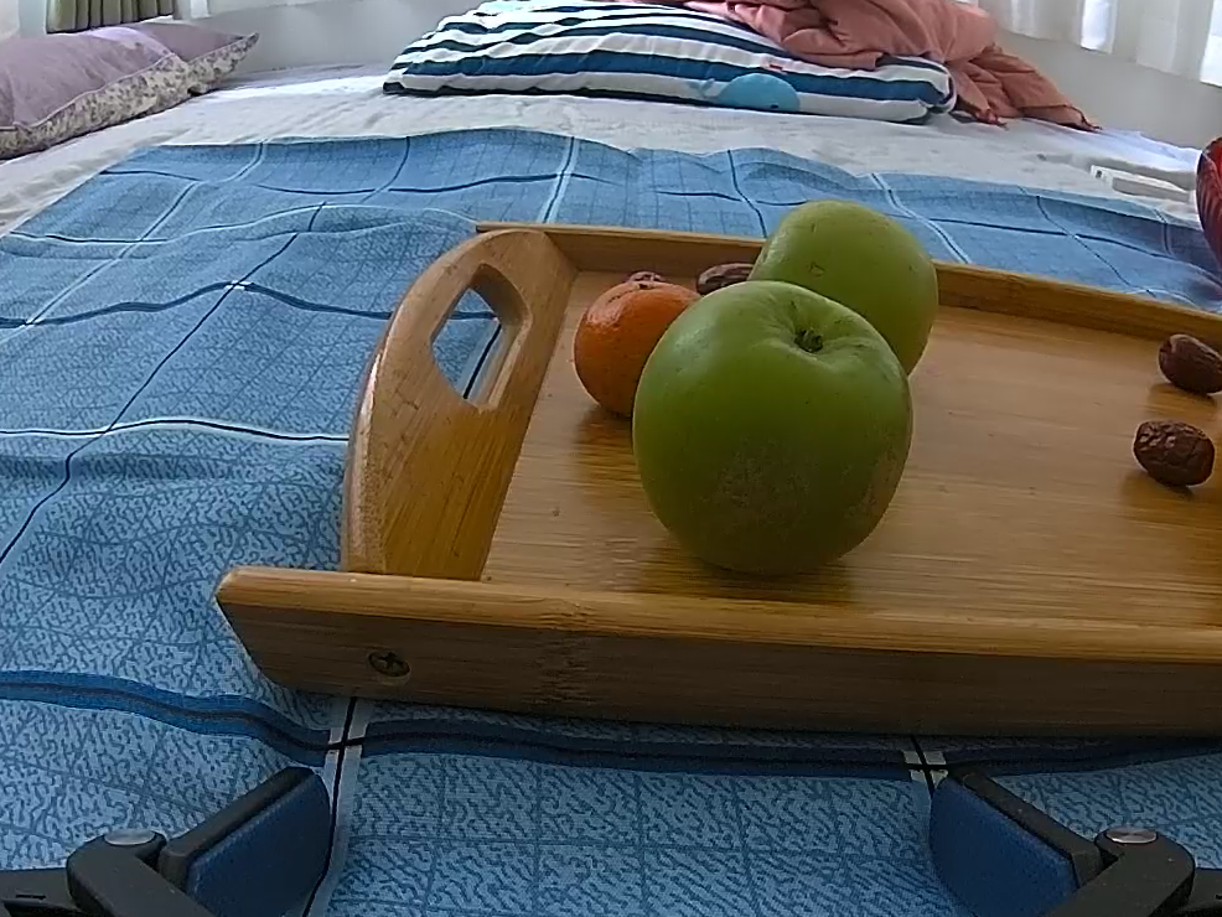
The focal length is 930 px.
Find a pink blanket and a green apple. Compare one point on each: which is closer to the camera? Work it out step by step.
Pink blanket: pixel (829, 4), depth ≈ 94.9 cm
Green apple: pixel (767, 402), depth ≈ 16.5 cm
Compare the depths: 16.5 < 94.9
Closer to the camera: green apple
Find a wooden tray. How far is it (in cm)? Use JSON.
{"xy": [1029, 586], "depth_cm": 19.9}
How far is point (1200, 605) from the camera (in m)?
0.195
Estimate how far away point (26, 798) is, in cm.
13.2
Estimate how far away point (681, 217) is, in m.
0.439
